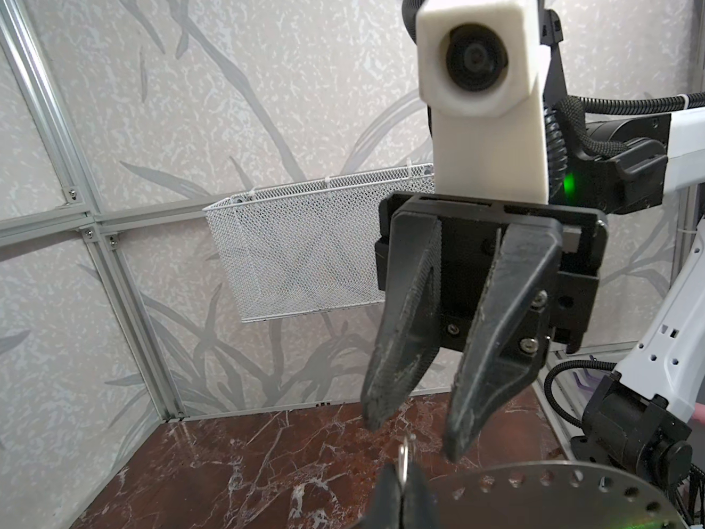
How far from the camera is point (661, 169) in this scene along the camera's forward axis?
21.4cm

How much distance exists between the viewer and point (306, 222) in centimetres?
62.3

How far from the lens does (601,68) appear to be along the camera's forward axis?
0.515 metres

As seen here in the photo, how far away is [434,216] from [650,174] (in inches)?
6.82

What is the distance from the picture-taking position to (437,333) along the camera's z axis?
163 mm

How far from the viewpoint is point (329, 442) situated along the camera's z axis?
1.910 feet

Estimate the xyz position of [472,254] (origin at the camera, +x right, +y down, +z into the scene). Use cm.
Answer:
(5.2, -0.4, 14.7)

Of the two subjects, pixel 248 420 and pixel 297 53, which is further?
pixel 248 420

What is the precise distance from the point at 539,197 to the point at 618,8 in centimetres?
57.1

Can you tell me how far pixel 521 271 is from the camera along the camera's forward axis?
11.7 centimetres

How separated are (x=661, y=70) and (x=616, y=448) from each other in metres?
0.536

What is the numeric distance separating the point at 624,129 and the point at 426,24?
0.209m

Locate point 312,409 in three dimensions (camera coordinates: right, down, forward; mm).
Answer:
(-69, 254, 673)

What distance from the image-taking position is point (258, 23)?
0.588 m

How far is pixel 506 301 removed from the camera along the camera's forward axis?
11.2 cm

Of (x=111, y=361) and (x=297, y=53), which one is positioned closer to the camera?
(x=297, y=53)

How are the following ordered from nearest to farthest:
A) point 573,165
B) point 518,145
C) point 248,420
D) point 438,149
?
point 518,145 < point 438,149 < point 573,165 < point 248,420
